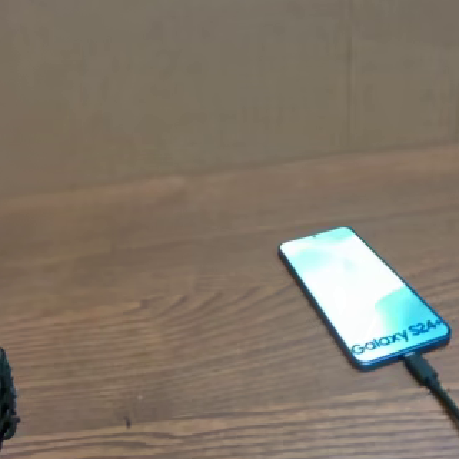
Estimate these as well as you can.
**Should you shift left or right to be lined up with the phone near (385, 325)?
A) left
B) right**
B

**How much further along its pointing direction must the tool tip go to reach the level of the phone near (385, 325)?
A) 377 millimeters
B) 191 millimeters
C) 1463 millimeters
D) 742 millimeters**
B

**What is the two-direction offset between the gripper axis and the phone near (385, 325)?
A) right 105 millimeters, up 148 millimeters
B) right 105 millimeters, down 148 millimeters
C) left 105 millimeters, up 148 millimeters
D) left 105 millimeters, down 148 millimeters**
B

